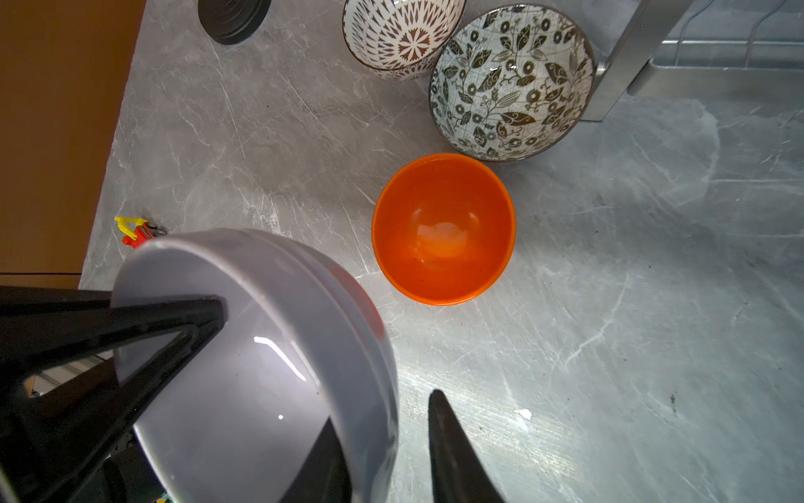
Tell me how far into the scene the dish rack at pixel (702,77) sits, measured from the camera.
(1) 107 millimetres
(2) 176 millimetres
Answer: 2
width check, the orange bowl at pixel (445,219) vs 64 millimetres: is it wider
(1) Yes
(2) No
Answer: 1
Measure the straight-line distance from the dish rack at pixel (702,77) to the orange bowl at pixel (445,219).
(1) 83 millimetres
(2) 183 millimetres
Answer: 2
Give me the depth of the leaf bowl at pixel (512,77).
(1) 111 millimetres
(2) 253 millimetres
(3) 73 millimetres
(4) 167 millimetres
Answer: 2
